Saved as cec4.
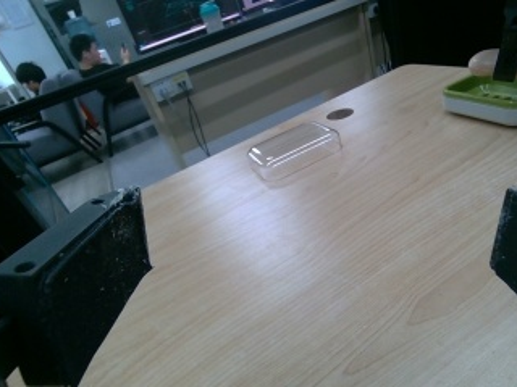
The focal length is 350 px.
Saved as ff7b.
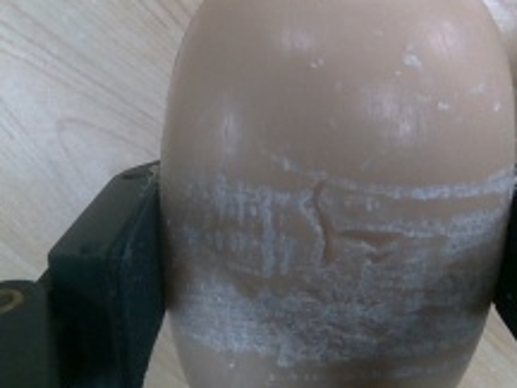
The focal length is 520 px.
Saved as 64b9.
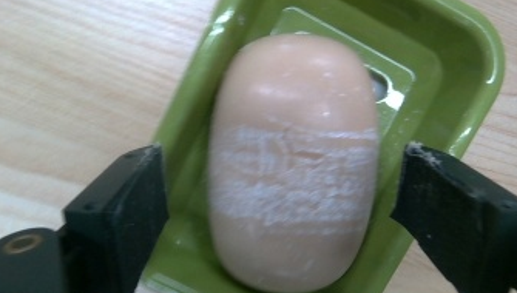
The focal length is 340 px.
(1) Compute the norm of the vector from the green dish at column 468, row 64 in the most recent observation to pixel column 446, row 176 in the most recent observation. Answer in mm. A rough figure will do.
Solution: 65
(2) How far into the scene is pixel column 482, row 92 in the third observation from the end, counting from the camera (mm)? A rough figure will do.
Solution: 480
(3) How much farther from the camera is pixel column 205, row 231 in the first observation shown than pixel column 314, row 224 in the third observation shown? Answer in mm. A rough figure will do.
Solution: 346
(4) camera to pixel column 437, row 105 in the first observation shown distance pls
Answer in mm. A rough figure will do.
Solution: 532
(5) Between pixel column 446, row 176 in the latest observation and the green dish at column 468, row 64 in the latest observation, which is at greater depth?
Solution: green dish at column 468, row 64 in the latest observation
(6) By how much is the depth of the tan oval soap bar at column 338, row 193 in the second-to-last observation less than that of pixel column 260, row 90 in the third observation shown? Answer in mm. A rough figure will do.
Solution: 31
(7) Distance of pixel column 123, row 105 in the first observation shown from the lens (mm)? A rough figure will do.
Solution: 3005
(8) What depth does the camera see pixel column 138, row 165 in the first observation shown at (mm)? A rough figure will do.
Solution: 2726
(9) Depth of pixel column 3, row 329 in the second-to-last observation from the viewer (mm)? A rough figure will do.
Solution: 64
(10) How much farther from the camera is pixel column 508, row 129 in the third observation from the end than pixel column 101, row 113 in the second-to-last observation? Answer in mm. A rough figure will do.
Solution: 255
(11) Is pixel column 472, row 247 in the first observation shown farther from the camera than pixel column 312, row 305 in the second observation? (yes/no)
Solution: Yes.
